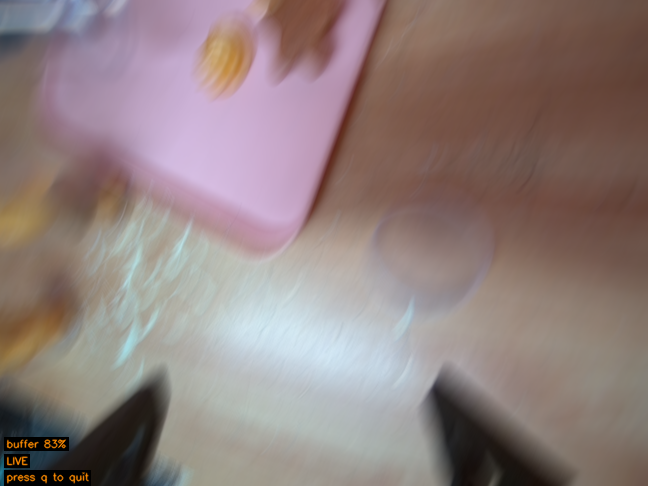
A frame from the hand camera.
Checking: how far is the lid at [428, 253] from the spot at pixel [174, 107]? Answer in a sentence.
That's roughly 8.7 inches.

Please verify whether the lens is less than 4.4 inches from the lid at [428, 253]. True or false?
false

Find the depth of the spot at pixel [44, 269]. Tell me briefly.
Roughly 11.2 inches.

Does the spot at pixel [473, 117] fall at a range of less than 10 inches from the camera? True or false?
true

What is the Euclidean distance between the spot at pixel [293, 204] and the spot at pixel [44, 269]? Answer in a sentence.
I'd say 12.5 inches.

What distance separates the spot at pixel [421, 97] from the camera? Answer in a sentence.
It's 6.7 inches away.

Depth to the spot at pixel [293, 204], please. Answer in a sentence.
Its depth is about 7.7 inches.

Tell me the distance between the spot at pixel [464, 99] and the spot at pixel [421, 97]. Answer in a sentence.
I'd say 0.9 inches.

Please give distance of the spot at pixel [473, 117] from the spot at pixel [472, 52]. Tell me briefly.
roughly 1.3 inches

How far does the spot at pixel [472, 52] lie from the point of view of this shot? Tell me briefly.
Depth: 6.3 inches.

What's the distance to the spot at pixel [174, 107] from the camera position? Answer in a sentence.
That's 8.5 inches.

